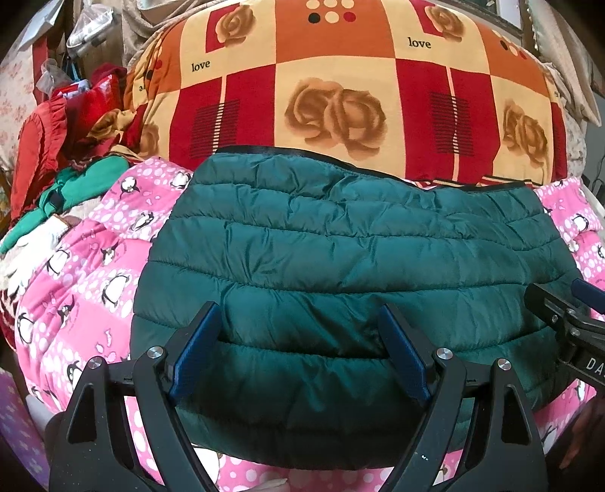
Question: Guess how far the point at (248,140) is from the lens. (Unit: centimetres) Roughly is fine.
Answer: 44 centimetres.

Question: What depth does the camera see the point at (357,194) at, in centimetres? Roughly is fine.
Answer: 19 centimetres.

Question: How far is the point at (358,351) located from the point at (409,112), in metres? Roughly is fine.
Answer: 0.46 metres.

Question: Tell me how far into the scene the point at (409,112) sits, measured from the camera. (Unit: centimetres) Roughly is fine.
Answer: 38 centimetres.

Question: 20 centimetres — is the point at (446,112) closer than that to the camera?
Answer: Nope.

